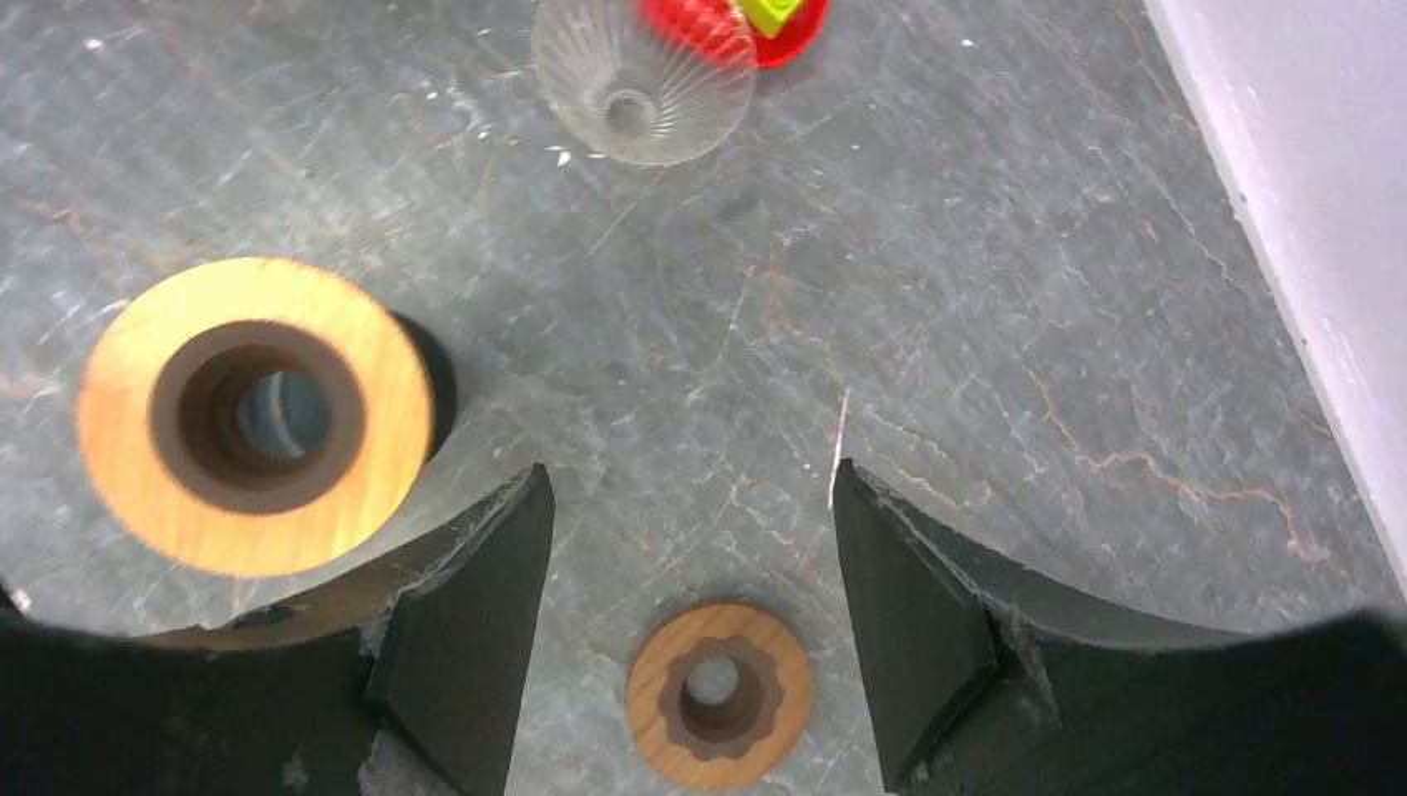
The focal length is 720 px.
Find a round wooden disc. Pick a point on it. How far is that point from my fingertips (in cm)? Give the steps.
Where the fingertips would meet: at (692, 481), depth ≈ 15.0 cm
Round wooden disc: at (266, 294), depth ≈ 22.3 cm
Ahead = object depth - fingertip depth = 22.3 - 15.0 = 7.3 cm
Right of the fingertips ≈ -13.4 cm
Down from the fingertips ≈ -5.0 cm
Distance = √(ahead² + right² + down²) = √(7.3² + (-13.4)² + (-5.0)²) = 16.1 cm
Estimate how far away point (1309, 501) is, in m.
0.48
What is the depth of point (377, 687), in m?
0.07
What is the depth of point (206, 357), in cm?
21.9
